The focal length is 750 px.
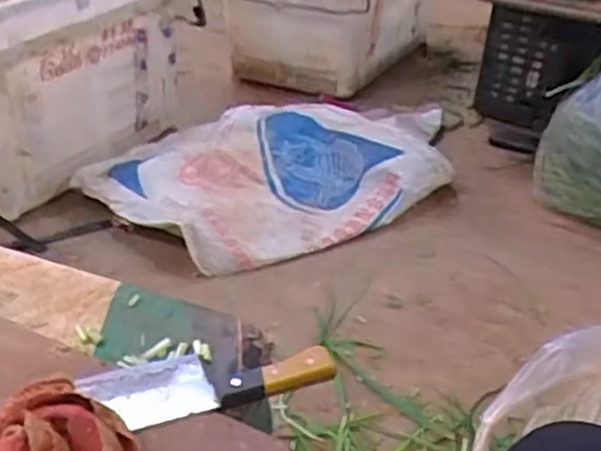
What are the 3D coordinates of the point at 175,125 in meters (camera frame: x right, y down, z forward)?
(-0.293, -0.234, 1.795)

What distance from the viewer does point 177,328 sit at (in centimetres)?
66.5

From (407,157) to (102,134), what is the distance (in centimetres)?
65.2

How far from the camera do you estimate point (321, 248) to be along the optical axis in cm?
140.8

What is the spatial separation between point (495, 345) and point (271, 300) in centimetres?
37.2

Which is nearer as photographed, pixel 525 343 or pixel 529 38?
pixel 525 343

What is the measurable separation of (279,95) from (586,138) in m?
0.864

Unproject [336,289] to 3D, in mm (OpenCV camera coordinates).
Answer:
(63, 110, 1291)

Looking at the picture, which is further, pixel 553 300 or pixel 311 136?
pixel 311 136

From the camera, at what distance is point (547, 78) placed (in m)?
1.707

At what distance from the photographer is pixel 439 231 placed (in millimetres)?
1446

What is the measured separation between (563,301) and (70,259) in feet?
2.880

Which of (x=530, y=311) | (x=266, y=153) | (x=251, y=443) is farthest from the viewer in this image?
(x=266, y=153)

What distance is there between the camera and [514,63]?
1.734 metres

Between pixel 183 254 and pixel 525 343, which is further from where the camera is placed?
pixel 183 254

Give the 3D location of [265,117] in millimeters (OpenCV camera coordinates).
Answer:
(-77, -235, 1672)

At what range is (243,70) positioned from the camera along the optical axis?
202.6 centimetres

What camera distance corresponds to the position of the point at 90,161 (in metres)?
1.600

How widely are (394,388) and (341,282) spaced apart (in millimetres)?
244

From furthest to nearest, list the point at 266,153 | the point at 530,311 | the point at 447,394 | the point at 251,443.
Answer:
the point at 266,153, the point at 530,311, the point at 447,394, the point at 251,443

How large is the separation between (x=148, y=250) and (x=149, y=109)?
461mm

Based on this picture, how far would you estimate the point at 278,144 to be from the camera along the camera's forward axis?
1565 millimetres

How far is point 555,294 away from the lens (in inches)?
50.78
